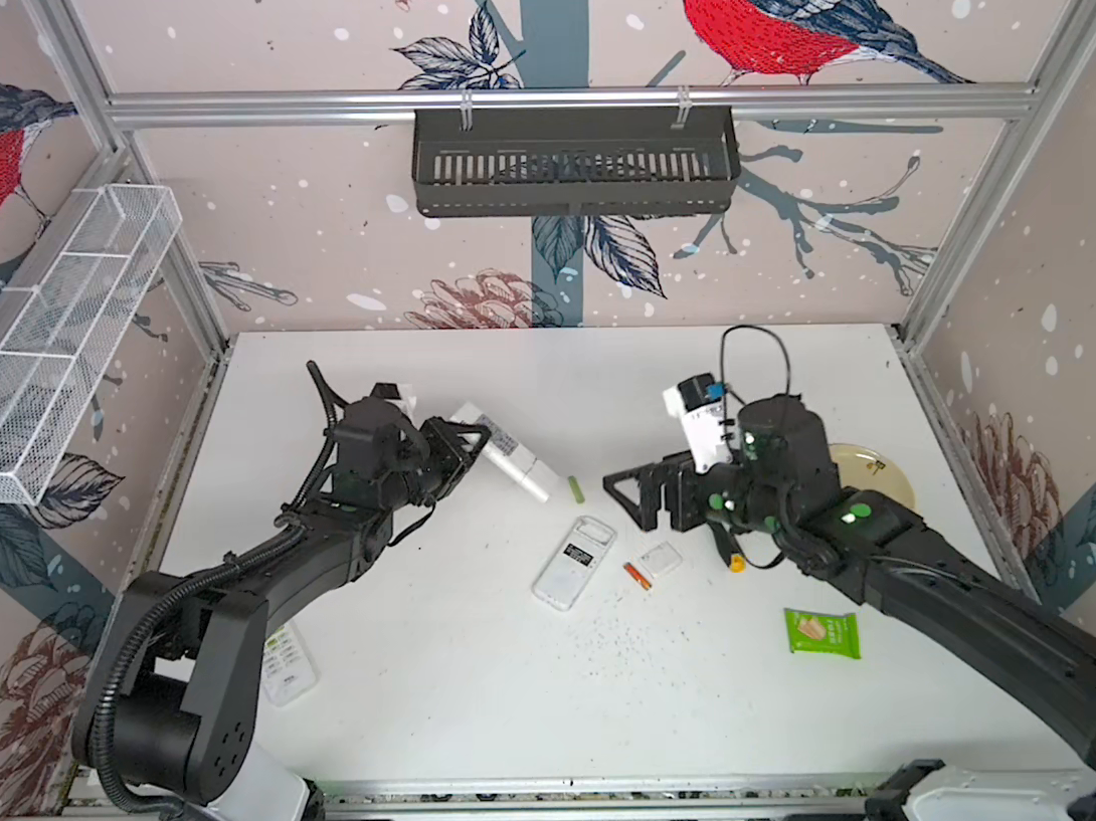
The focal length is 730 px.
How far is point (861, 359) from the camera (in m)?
1.194
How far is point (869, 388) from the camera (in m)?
1.164
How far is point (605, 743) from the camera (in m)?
0.827
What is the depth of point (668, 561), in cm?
96.6
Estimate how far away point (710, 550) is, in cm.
97.3
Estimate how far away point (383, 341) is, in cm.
124.7
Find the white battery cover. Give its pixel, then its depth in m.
(662, 558), 0.981 m
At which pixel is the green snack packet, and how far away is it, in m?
(807, 632), 0.889 m
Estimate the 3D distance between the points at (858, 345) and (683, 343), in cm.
28.3
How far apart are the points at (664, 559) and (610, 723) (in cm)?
22.8
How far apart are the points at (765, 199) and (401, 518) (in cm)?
71.5
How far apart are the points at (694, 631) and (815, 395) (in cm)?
45.3
